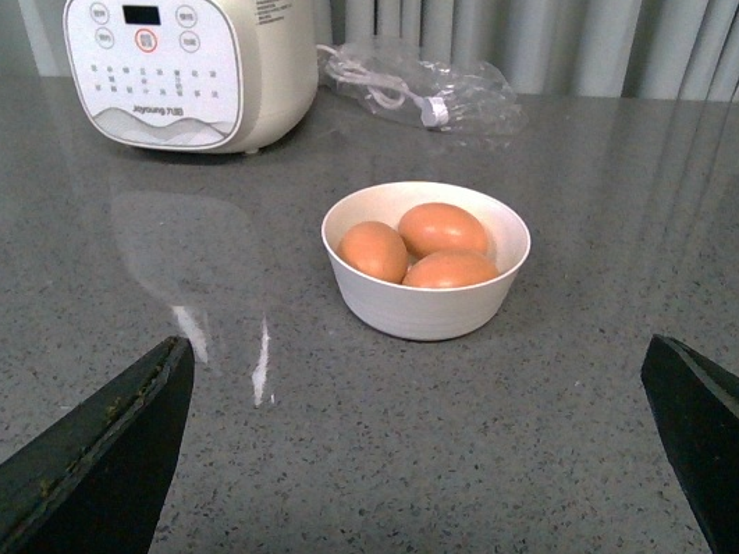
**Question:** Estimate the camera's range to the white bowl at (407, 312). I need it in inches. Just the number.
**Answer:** 11.2

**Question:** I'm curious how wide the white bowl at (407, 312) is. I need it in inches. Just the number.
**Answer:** 4.2

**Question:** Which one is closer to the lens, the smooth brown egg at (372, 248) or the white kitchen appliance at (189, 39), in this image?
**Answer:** smooth brown egg

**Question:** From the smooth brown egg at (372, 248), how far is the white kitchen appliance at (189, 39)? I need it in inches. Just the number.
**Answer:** 9.6

